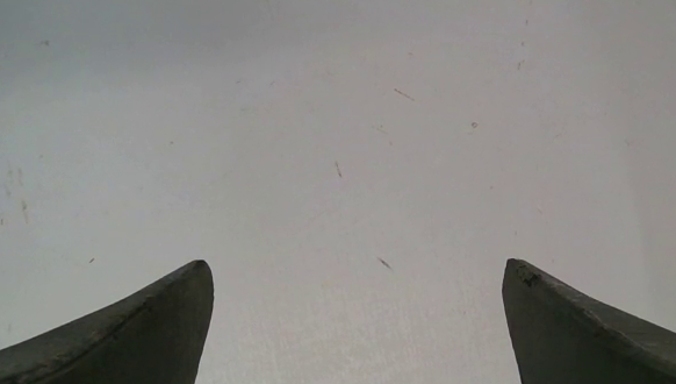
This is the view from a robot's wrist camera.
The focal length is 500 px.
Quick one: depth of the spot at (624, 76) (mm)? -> Looks like 390 millimetres.
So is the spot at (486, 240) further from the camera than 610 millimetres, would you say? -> no
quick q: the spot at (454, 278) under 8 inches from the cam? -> no
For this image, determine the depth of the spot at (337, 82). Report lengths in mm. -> The spot at (337, 82) sits about 321 millimetres away.
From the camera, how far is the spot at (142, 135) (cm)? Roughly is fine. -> Estimated at 29 centimetres.
